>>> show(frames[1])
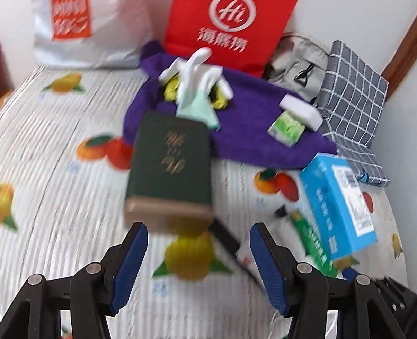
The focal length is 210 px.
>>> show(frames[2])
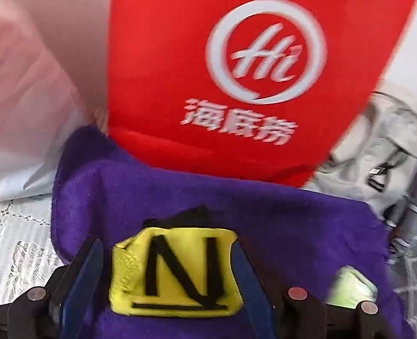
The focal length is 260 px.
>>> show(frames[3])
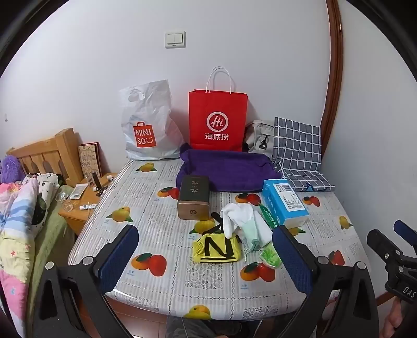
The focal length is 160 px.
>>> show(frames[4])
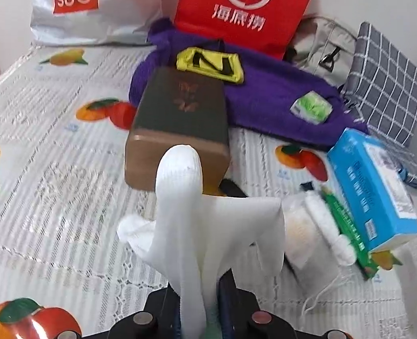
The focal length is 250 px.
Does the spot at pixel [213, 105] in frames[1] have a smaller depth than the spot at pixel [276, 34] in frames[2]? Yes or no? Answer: no
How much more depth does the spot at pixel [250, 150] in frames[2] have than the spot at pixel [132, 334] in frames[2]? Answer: approx. 3.1 inches
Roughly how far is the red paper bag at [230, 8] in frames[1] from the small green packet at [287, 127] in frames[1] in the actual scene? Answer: approx. 9.8 inches
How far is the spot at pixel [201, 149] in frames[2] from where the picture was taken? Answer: approx. 9.5 inches
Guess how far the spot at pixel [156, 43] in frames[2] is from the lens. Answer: approx. 6.4 inches
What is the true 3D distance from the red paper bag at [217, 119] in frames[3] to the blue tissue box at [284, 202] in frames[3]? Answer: approx. 15.6 inches
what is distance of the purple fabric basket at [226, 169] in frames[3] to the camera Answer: approx. 24.1 inches
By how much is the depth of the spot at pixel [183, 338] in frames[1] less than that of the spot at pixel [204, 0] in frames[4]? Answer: 8.7 inches
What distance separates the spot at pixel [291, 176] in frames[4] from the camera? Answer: approx. 11.2 inches
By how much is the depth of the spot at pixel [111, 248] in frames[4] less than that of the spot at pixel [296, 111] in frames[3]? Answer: 19.6 inches
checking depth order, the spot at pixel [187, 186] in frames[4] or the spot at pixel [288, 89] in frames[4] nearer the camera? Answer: the spot at pixel [187, 186] in frames[4]
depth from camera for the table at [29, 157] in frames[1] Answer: approx. 8.0 inches
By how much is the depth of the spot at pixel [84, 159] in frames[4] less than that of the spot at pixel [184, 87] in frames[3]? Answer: 15.9 inches
